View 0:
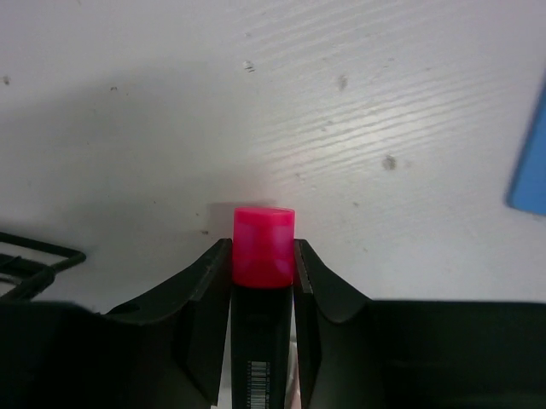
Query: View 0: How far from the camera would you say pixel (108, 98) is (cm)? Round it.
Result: 15 cm
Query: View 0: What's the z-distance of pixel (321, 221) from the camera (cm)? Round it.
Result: 17 cm
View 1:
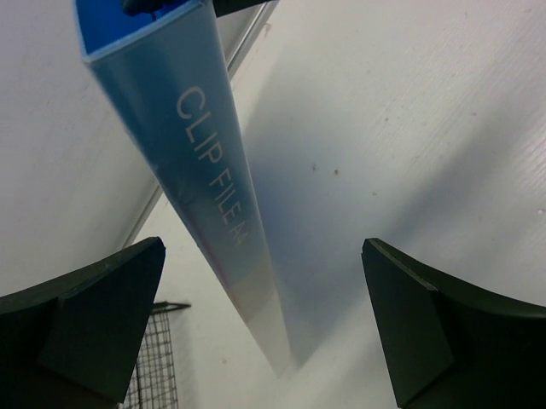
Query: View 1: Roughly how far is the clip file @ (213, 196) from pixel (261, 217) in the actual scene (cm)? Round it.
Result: 27 cm
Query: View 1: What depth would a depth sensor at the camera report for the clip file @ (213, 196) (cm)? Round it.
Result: 12 cm
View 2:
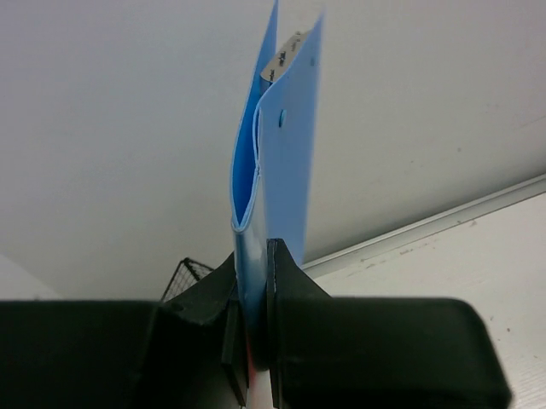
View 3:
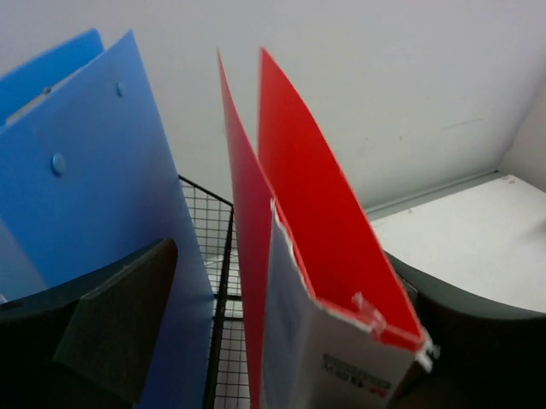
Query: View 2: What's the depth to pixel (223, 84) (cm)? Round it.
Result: 41 cm
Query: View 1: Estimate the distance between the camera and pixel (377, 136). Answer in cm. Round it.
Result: 32 cm
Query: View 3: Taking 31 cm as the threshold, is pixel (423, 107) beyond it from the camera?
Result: yep
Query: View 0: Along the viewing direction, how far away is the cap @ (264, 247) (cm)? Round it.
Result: 13 cm
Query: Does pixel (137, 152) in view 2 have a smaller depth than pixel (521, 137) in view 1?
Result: nope
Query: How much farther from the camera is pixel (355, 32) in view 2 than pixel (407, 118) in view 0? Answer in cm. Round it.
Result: 25 cm
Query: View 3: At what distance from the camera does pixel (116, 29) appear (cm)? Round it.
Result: 33 cm
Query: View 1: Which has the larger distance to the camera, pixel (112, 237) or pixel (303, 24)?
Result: pixel (112, 237)
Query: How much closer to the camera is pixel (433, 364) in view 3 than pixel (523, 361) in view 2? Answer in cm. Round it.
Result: 43 cm
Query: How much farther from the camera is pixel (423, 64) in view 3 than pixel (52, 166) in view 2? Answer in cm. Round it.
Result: 17 cm
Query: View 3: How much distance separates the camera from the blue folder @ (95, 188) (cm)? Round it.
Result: 14 cm
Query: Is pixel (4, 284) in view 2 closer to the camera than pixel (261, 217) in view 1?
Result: nope
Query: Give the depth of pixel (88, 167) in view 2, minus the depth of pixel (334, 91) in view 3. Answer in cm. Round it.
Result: -8 cm
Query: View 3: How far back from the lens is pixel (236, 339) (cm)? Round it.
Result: 42 cm
